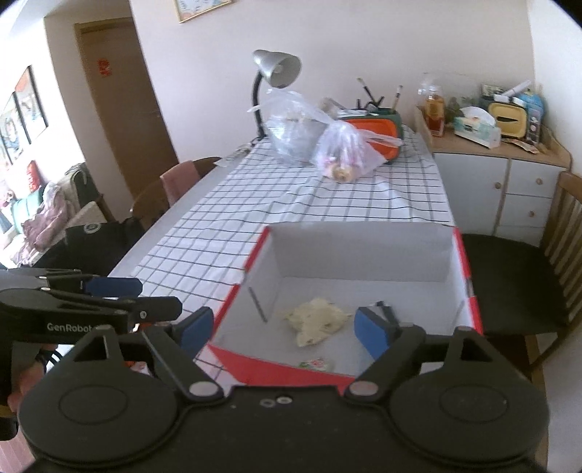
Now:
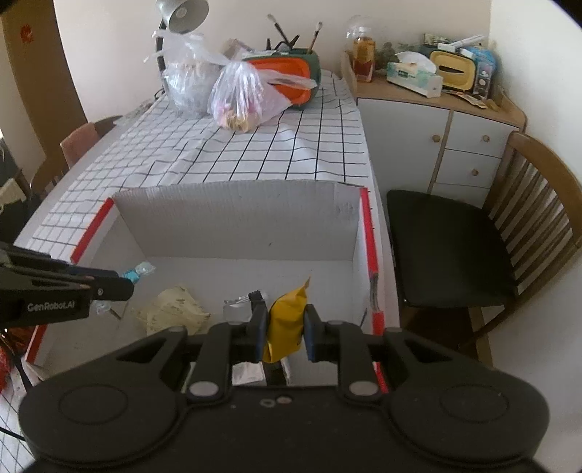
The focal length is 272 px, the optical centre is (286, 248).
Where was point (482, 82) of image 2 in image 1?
[533, 128]
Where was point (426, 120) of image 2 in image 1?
[489, 169]
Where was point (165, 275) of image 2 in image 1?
[303, 290]
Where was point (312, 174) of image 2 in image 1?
[408, 219]
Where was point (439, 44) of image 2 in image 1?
[495, 96]
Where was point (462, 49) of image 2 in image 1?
[514, 98]
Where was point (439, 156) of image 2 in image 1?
[500, 201]
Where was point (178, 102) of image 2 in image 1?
[281, 151]
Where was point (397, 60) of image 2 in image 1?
[462, 115]
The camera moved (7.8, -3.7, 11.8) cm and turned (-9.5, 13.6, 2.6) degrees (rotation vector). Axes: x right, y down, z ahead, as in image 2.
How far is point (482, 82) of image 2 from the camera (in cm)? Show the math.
Same point in image 1: (533, 128)
Lens distortion: too large to triangulate
Depth by eye ~ 60.3 cm
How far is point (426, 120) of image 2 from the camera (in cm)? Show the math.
Same point in image 1: (489, 169)
Lens distortion: too large to triangulate
Depth by eye ~ 64.2 cm
